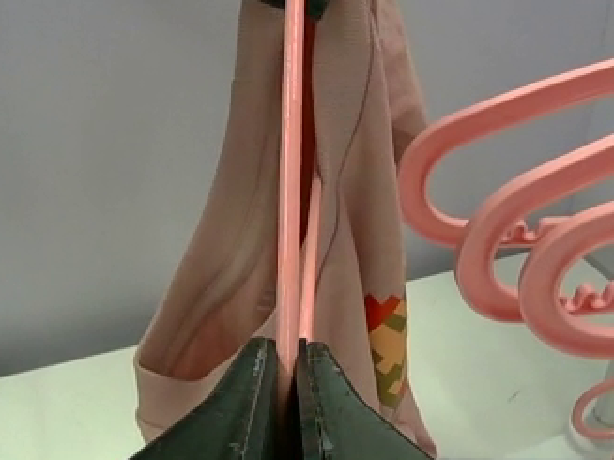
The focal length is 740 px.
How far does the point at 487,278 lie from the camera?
0.311 metres

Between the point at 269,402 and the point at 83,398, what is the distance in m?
0.603

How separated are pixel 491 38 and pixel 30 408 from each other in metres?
0.562

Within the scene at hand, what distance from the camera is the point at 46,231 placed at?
67.6 cm

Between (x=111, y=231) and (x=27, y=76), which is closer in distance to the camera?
(x=27, y=76)

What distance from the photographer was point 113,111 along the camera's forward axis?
2.108 ft

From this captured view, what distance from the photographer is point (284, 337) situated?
141 mm

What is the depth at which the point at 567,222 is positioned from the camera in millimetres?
283

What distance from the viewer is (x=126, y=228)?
0.702 meters

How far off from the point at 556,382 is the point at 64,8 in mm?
531

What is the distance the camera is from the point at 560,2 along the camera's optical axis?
2.449 ft

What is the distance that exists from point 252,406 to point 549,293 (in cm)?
22.2

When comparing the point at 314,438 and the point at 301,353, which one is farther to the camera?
the point at 301,353

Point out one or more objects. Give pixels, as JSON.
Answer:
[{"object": "hanger", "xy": [295, 87]}, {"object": "t-shirt", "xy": [254, 256]}]

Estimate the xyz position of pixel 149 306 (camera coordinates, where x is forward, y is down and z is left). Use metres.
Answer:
(0.755, 0.079, 0.162)

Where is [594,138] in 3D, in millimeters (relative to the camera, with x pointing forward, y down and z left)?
(828, -101, -317)

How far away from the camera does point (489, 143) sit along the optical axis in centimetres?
80.4

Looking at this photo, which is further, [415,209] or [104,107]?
[104,107]
